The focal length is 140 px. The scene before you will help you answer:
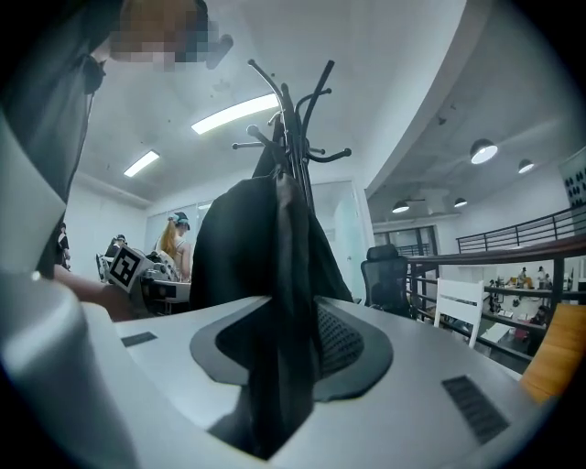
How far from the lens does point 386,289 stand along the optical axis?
1249mm

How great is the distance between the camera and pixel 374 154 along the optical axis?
5.191 feet

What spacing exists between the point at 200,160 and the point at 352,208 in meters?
3.065

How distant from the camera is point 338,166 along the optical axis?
7.008 ft

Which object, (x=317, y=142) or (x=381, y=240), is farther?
(x=381, y=240)

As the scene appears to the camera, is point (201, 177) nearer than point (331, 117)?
No

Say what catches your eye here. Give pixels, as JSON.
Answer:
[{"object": "bag", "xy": [266, 246]}]

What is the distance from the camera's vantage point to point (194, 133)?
1816mm

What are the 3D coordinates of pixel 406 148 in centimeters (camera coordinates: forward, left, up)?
(104.6, -114.1, 84.7)

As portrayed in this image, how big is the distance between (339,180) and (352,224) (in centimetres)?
83.9

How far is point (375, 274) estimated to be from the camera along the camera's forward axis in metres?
1.389

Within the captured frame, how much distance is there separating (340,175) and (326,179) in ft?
0.806

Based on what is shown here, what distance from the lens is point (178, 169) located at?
2.378 metres

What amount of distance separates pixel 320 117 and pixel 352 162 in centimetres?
90.7

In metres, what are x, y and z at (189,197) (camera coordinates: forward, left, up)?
(2.392, 2.122, 0.714)

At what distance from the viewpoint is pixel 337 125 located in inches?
75.02

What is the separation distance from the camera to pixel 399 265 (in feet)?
3.908

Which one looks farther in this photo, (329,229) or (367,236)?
(329,229)
